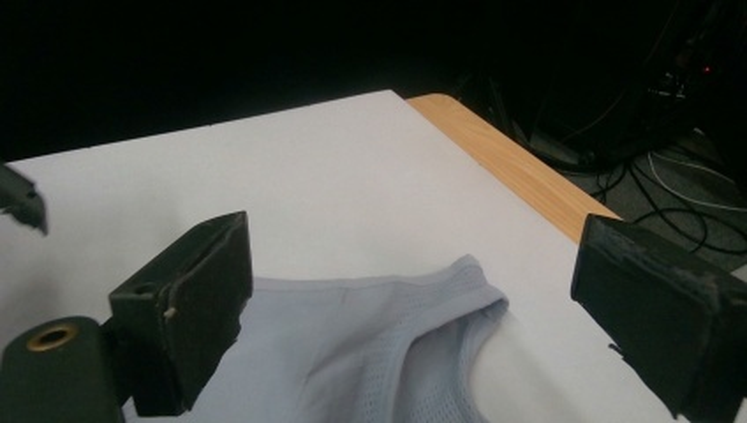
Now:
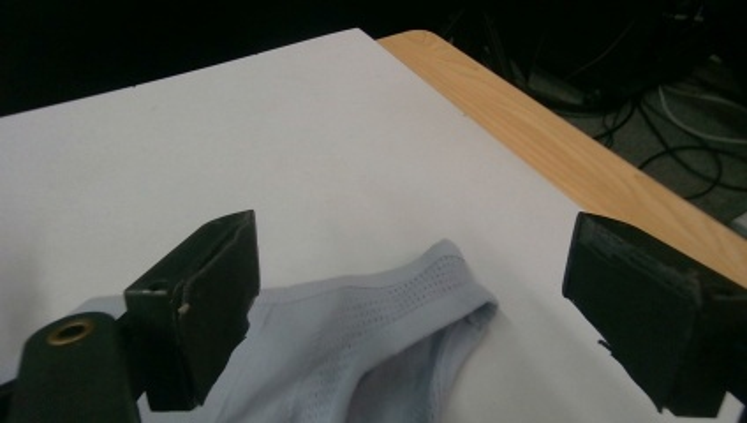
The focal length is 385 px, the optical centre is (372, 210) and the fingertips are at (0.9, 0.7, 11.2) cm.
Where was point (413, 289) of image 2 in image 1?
[445, 287]
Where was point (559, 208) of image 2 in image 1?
[557, 242]
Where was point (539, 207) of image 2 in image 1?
[541, 239]
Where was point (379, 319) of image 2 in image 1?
[422, 305]
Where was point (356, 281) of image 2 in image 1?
[403, 278]
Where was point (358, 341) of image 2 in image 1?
[407, 319]
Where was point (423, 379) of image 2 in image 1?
[453, 354]
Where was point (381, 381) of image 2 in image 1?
[421, 353]
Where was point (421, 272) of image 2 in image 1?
[451, 276]
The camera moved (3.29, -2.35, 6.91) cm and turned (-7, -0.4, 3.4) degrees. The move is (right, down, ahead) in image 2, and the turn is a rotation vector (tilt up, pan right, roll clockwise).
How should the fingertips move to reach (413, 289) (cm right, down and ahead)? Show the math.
In image 1: (445, 287)
Lens distortion: small
With the camera's turn undone = (445, 287) rotated by (7, 0.4, -3.4) degrees = (450, 235)
Parallax in y = 235 - 289 = -54 px
Pixels from centre = 235 - 210 = 25 px
Depth = (focal length · move down - pixels from centre · move ahead) / parallax = (385 · (-2.35) - 25 · 6.91) / (-54) = (-904.75 - 172.75) / (-54) = -1077.5 / (-54) = 20.0 cm
Right of the camera = (x - centre x) · depth / focal length = (413 - 372) · 20.0 / 385 = 2.1 cm
Down from the camera = (y - centre y) · depth / focal length = (289 - 210) · 20.0 / 385 = 4.1 cm
Offset = (right, down, depth) - fingertips = (2.1, 4.1, 20.0) - (0.9, 0.7, 11.2) = (1.2, 3.4, 8.8) cm
Would the fingertips close on that exact spot? no
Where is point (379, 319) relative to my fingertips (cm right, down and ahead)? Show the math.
In image 1: (422, 305)
Lens distortion: small
With the camera's turn undone = (422, 305) rotated by (7, 0.4, -3.4) degrees = (428, 253)
Parallax in y = 253 - 319 = -66 px
Pixels from centre = 253 - 210 = 43 px
Depth = (focal length · move down - pixels from centre · move ahead) / parallax = (385 · (-2.35) - 43 · 6.91) / (-66) = (-904.75 - 297.13) / (-66) = -1201.88 / (-66) = 18.2 cm
Right of the camera = (x - centre x) · depth / focal length = (379 - 372) · 18.2 / 385 = 0.3 cm
Down from the camera = (y - centre y) · depth / focal length = (319 - 210) · 18.2 / 385 = 5.2 cm
Offset = (right, down, depth) - fingertips = (0.3, 5.2, 18.2) - (0.9, 0.7, 11.2) = (-0.6, 4.5, 7.0) cm
Would the fingertips close on that exact spot? no
